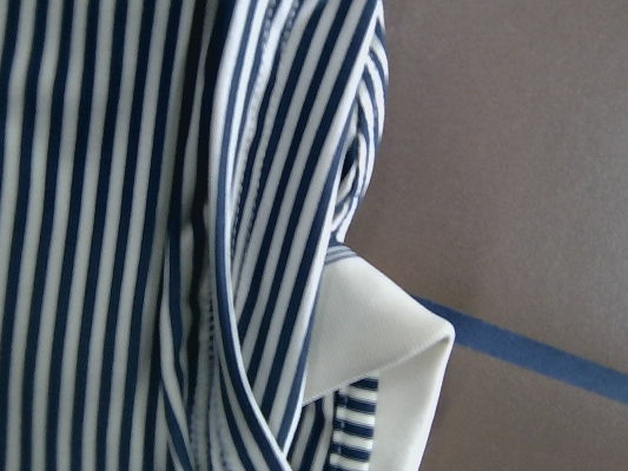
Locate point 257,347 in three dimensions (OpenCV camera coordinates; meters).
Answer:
(-0.014, 0.029, 0.138)

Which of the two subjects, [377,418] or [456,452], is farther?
[456,452]

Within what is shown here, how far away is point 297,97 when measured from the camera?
0.446 ft

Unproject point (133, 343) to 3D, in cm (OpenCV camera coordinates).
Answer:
(-4.6, 2.7, 13.7)

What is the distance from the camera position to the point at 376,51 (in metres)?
0.146

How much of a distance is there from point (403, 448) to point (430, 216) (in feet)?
0.222

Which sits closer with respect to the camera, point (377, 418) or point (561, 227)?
point (377, 418)

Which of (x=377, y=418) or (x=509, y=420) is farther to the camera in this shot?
(x=509, y=420)

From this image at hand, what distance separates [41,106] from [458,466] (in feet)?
0.539

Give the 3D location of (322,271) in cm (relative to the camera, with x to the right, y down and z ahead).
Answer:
(0.2, 0.9, 14.0)

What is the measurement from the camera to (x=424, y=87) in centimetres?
16.0

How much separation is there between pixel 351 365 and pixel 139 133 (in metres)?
0.081

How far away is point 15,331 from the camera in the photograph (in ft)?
0.425

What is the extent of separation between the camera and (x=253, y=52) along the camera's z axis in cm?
12.9

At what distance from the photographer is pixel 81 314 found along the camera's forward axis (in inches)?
5.25

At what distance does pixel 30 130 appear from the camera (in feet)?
0.416

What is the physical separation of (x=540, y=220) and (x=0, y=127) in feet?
0.512

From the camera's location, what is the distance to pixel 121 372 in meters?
0.137

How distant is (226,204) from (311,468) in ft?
0.257

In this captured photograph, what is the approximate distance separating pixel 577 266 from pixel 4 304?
0.561ft

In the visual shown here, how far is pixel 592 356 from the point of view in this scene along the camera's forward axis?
0.190 metres
